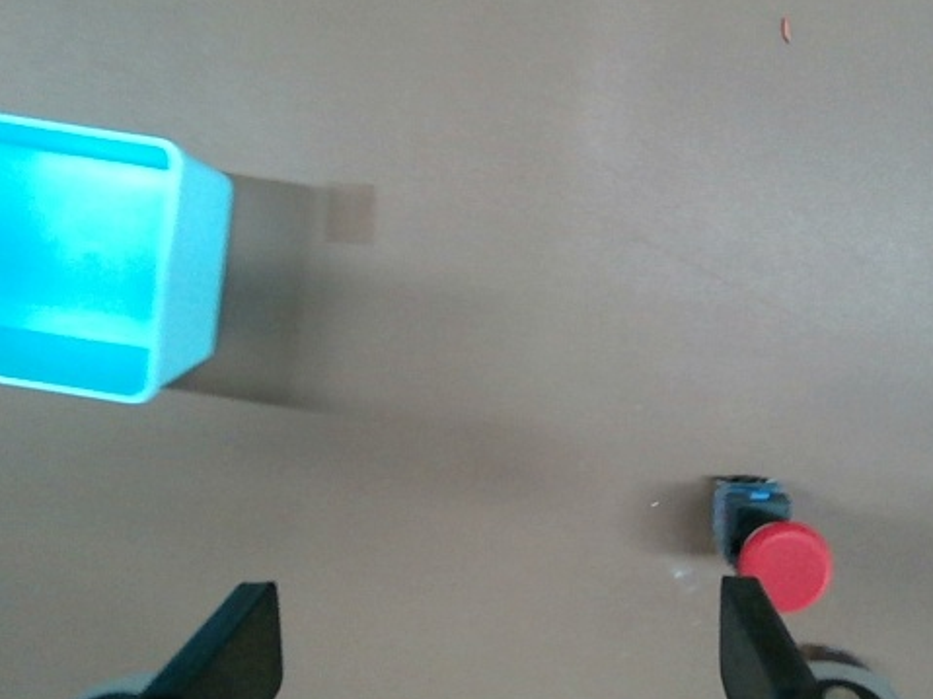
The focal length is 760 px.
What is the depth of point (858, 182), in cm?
37.2
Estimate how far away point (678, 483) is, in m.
0.383
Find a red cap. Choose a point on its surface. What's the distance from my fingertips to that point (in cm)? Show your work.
Where the fingertips would meet: at (504, 597), depth ≈ 16.4 cm
Red cap: at (785, 555), depth ≈ 30.6 cm
Forward = object depth − fingertip depth = 30.6 − 16.4 = 14.2 cm
Right of the fingertips ≈ 10.6 cm
Down from the fingertips ≈ 3.7 cm
Total distance = √(forward² + right² + down²) = √(14.2² + 10.6² + 3.7²) = 18.1 cm
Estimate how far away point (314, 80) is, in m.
0.365
